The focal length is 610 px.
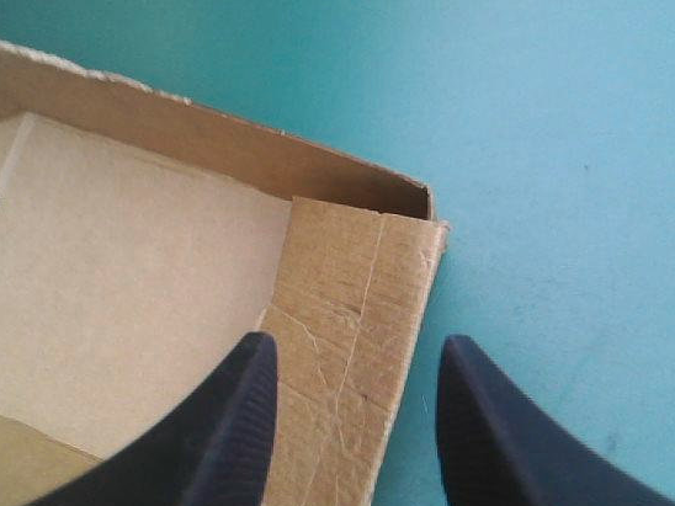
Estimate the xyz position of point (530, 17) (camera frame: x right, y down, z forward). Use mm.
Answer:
(110, -134, 339)

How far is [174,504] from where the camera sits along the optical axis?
6.7 cm

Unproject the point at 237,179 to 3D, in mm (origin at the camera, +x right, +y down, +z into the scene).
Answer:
(-59, -44, 357)

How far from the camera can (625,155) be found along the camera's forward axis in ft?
1.064

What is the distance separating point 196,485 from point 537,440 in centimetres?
4.4

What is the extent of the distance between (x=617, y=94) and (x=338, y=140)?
156 millimetres

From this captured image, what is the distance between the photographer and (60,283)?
374 millimetres

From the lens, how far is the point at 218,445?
81 mm

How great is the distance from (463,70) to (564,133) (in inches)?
2.62

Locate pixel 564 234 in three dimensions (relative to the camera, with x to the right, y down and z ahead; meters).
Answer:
(0.122, -0.010, 0.326)

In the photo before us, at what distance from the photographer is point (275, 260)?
1.156ft

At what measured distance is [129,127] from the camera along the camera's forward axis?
33.3cm

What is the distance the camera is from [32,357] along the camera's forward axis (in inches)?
14.67

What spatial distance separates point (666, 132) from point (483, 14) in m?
0.120

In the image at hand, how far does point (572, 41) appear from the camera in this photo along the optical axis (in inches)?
13.15

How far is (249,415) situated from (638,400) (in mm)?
279

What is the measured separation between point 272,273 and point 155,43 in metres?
0.165

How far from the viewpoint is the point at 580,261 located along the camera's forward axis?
12.75 inches
